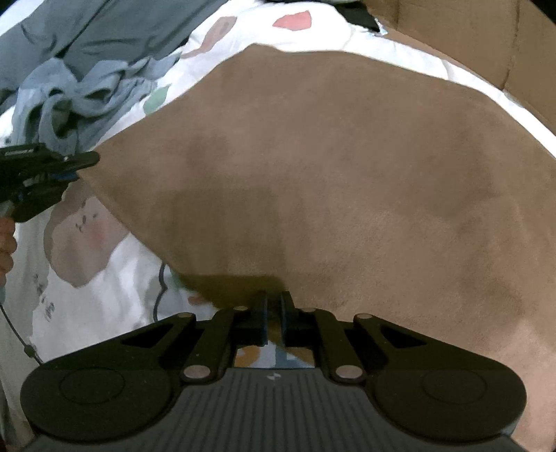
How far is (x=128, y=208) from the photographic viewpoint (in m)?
0.233

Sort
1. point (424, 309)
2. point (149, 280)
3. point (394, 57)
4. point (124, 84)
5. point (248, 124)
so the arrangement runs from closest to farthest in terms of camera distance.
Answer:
point (424, 309) < point (149, 280) < point (248, 124) < point (394, 57) < point (124, 84)

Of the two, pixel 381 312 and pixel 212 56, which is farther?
pixel 212 56

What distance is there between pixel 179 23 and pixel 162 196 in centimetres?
51.5

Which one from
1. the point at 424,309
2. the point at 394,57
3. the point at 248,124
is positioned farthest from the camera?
the point at 394,57

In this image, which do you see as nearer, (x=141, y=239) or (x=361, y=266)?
(x=361, y=266)

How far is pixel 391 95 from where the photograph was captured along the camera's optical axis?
242mm

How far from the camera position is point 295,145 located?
0.764 feet

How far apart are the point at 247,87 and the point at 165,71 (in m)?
0.273

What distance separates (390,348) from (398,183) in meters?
0.166

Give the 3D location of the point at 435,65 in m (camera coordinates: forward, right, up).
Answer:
(0.285, 0.251, 0.269)

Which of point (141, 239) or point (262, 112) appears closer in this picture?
point (141, 239)

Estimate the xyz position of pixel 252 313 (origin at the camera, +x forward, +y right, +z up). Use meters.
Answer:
(0.098, -0.009, -0.030)

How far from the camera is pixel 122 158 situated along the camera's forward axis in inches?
10.52

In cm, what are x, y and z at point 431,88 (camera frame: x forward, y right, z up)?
(23.3, 18.7, 17.8)

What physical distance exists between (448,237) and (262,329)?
15.8cm

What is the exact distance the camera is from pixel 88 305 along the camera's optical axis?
21.1cm

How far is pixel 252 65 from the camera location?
323mm

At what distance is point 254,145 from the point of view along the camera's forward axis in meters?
0.241

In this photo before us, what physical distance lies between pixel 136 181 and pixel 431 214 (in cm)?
28.3

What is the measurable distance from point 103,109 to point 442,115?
1.668ft

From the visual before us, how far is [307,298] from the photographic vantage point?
16.6 cm

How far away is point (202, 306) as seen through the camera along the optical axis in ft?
0.586
